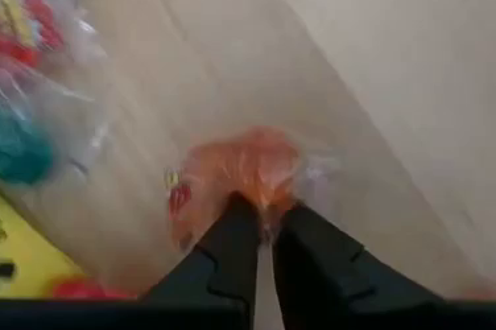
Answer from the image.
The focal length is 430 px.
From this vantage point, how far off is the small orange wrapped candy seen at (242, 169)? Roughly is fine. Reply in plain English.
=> It's 10cm away.
